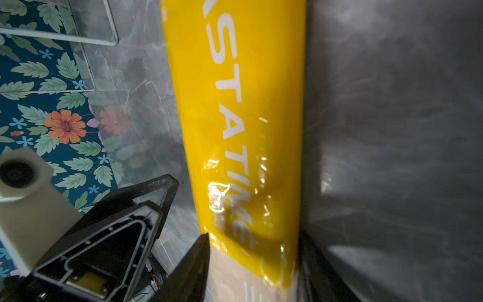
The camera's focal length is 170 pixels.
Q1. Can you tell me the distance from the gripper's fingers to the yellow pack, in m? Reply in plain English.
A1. About 0.092 metres straight-line.

